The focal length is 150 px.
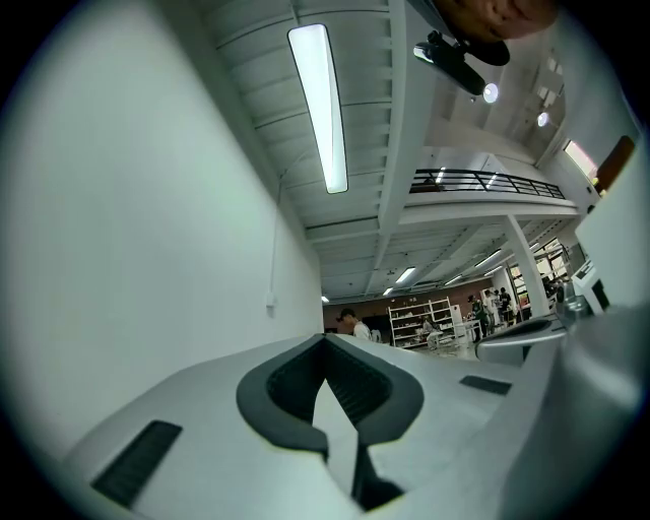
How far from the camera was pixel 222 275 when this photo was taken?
0.61 m

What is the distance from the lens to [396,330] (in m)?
4.88

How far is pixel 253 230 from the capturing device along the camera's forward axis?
0.90 meters

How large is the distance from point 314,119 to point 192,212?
83.8 cm

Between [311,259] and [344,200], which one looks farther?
[311,259]

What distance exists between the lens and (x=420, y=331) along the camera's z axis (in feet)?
15.45

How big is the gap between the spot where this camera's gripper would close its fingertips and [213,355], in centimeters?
64.9

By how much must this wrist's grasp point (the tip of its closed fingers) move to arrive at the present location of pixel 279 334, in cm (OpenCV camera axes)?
(-33.1, 49.2, 93.4)

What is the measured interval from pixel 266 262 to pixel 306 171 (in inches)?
40.43

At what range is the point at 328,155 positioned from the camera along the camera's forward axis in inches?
37.97

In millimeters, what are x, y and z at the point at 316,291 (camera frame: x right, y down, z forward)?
(-123, 520, 2507)

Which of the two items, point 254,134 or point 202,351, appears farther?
point 254,134

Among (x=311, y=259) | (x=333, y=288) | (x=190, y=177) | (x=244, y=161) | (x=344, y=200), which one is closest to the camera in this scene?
(x=190, y=177)

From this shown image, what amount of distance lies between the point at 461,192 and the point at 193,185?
3143 millimetres

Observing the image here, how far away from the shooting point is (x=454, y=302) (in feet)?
15.41

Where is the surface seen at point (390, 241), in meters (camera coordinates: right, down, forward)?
(1.322, -0.387, 2.895)

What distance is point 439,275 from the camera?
4784mm

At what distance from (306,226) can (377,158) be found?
53.31 inches

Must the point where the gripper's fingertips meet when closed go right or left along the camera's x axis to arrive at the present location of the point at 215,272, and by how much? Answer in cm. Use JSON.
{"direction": "left", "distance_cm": 46.4}

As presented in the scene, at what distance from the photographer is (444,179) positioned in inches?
95.34

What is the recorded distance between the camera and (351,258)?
3494 mm

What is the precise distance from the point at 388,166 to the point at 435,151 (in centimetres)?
369.5

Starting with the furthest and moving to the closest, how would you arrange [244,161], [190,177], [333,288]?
[333,288] > [244,161] > [190,177]

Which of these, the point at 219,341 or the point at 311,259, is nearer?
the point at 219,341

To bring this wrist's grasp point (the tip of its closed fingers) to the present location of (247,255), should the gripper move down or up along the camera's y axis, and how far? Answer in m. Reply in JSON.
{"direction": "up", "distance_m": 0.083}

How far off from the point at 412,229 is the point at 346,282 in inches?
108.11

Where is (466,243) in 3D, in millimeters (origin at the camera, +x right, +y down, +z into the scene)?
(3392, -415, 2869)
